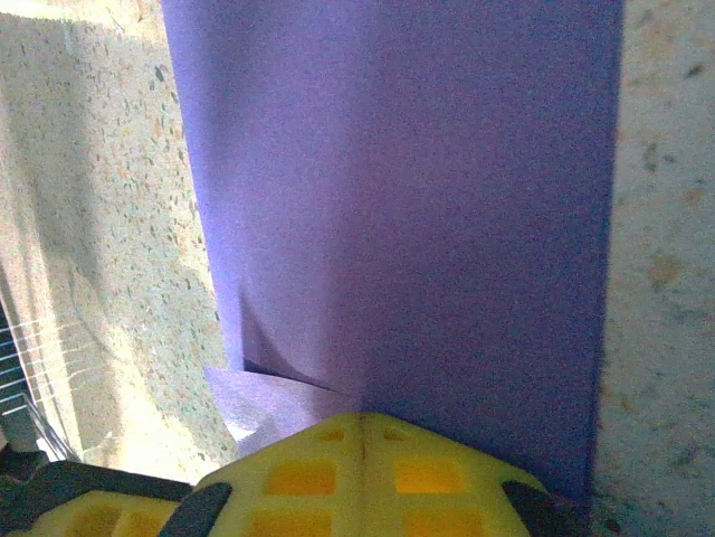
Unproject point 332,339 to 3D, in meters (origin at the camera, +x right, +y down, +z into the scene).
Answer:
(-0.006, 0.014, 0.095)

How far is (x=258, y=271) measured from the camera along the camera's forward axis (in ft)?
0.35

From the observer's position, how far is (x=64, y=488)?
10.6cm

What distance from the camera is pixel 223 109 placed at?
0.331 feet

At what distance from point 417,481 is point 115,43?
0.481ft

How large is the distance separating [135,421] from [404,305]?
20.5 centimetres

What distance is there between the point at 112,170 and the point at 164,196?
43mm

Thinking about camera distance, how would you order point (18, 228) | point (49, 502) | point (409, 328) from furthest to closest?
point (18, 228) → point (49, 502) → point (409, 328)

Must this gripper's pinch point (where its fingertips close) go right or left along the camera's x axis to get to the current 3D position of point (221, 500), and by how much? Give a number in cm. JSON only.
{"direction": "left", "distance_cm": 2.0}

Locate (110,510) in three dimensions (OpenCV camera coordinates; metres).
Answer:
(-0.060, 0.058, 0.105)

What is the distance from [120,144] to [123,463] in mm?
215

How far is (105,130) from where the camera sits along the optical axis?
0.15m

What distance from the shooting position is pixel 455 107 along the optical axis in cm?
6.2

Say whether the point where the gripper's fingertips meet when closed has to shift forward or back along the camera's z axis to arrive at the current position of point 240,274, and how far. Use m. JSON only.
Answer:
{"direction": "forward", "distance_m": 0.021}

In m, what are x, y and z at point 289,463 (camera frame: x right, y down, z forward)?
(-0.011, 0.031, 0.071)

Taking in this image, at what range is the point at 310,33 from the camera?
0.08 m

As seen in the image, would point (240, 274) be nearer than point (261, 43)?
No

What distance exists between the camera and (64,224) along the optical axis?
0.23 metres

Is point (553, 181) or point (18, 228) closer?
point (553, 181)

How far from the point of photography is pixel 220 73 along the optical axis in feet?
0.32

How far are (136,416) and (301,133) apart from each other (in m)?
0.20

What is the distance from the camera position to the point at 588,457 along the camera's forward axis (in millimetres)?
62

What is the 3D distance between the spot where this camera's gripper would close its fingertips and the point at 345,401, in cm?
0.9

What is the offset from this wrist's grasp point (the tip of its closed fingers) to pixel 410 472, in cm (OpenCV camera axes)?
(0.7, -0.2, -2.2)

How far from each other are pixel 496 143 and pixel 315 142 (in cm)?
3.7

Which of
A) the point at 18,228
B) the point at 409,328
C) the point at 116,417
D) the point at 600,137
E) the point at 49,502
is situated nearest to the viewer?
the point at 600,137

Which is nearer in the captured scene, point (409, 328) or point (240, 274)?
point (409, 328)
